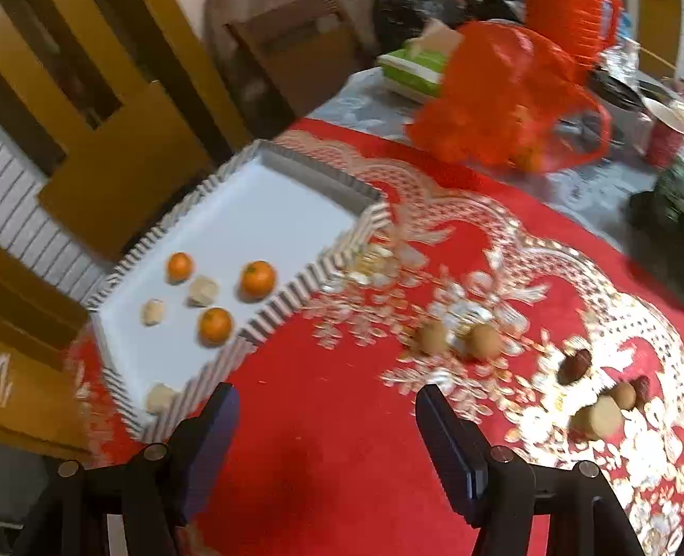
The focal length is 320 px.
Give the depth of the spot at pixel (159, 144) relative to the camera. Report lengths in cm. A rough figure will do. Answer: 62 centimeters.
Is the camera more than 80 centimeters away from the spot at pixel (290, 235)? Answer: No.
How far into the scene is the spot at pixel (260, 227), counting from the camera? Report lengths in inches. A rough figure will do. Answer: 14 inches.
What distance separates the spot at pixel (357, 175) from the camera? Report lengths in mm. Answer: 365 millimeters.
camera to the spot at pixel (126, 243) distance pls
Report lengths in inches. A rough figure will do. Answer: 26 inches.
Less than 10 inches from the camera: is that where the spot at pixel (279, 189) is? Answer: No.
